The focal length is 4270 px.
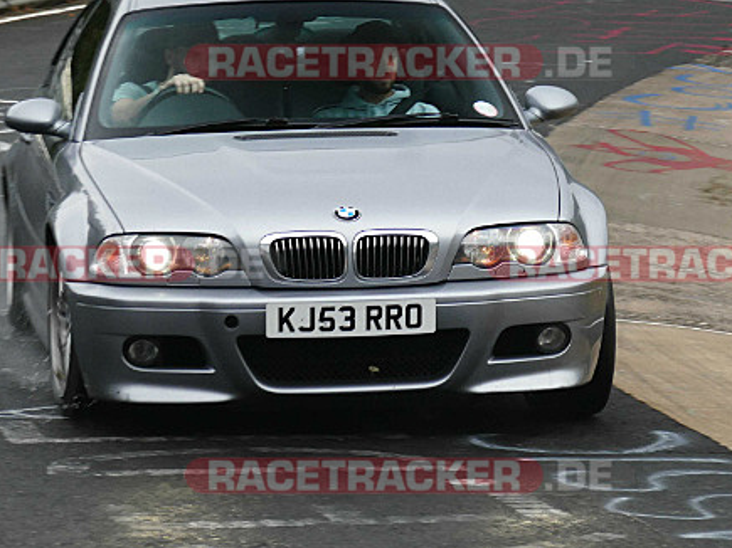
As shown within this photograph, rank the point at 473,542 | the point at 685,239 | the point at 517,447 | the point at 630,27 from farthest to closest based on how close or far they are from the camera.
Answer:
the point at 630,27 > the point at 685,239 > the point at 517,447 > the point at 473,542

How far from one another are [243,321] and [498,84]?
10.6 ft

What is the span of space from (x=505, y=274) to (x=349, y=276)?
62 centimetres

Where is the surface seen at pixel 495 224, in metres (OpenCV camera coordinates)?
(0.44, -0.17, 14.45)

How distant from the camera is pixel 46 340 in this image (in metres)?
16.1

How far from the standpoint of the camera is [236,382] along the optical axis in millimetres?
14135

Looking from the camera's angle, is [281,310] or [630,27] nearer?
[281,310]

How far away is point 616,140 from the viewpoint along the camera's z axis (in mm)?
27964

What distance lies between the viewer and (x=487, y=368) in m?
14.4

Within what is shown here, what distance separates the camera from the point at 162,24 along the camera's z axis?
1681cm

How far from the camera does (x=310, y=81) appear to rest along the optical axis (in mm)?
16446

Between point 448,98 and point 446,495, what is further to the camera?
point 448,98

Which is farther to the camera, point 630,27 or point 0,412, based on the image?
point 630,27

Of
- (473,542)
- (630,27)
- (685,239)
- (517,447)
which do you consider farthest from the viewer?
(630,27)

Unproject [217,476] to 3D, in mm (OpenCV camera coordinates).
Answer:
(-477, 654, 13758)

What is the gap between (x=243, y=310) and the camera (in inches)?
551

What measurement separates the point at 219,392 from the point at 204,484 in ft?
2.25

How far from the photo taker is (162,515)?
12.8 meters

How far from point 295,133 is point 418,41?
1161mm

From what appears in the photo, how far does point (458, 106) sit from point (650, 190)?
8716mm

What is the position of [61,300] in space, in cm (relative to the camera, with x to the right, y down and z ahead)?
(-107, 9, 1506)

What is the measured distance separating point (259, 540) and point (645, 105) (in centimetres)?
1813

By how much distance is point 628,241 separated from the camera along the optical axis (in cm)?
2266
